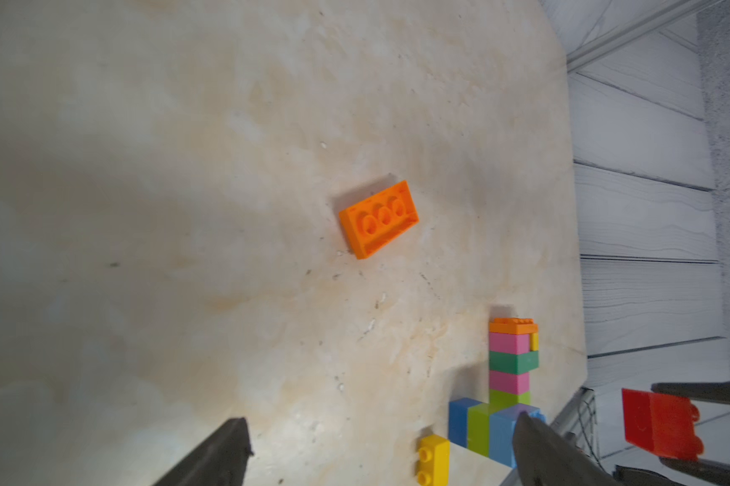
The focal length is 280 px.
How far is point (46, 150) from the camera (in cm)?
9.7
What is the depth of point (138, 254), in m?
0.11
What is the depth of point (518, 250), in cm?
39.2
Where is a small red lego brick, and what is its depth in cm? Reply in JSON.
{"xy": [661, 416], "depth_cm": 15.8}
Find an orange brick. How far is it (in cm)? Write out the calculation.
Position in the image: (383, 215)
Edge pixels: (370, 197), (391, 240)
Apparent size = sqrt((391 - 370)^2 + (240 - 197)^2) = 48 px
Real size: about 3.1 cm
Depth = focal length * real size / apparent size = 280 * 3.1 / 48 = 18.1 cm
